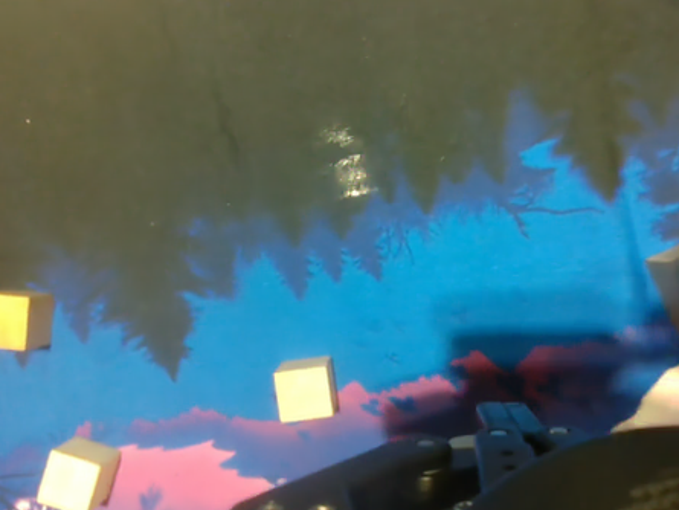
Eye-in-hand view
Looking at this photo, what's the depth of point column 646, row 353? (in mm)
403

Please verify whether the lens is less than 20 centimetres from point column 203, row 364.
No.

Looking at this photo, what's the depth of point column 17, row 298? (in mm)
399

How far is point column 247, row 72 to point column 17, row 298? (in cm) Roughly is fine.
18

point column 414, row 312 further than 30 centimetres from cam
Yes.

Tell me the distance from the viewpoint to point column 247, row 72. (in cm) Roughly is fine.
42

